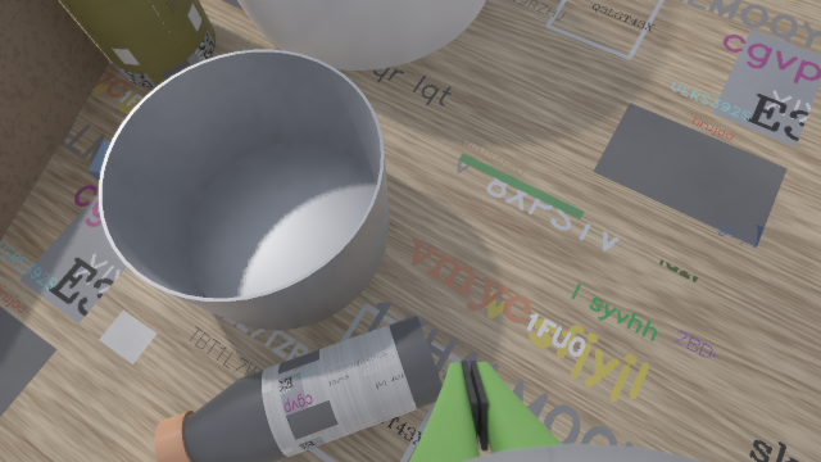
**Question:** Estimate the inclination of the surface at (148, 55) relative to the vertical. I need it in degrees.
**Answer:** 0

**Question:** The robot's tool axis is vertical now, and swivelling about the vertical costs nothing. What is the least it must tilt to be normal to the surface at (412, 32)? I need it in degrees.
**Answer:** 82

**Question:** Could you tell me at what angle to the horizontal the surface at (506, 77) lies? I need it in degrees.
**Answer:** 0

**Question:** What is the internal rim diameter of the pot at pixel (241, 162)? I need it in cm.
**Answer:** 13.4

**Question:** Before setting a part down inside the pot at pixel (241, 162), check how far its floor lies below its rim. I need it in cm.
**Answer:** 7.9

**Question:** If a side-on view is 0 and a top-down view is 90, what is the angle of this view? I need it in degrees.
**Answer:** 67

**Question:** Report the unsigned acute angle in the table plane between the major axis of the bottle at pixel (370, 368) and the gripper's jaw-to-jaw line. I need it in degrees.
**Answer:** 18

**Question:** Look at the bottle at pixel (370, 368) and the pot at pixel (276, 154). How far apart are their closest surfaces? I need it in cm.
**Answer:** 1.9

